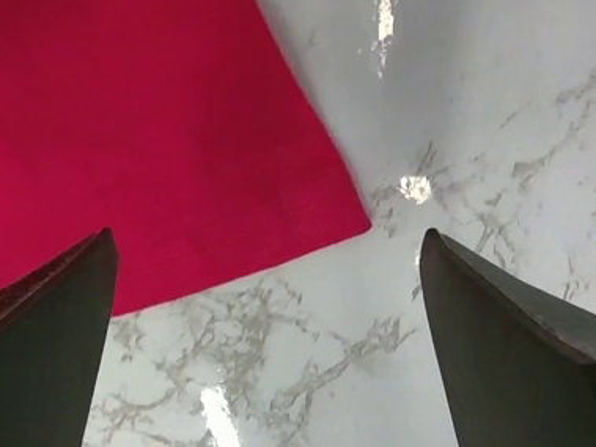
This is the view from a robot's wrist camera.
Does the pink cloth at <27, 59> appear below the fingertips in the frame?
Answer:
no
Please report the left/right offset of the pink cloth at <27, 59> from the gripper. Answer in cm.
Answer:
left: 6.9 centimeters
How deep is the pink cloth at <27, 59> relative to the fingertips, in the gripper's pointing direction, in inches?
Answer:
~2.3 inches
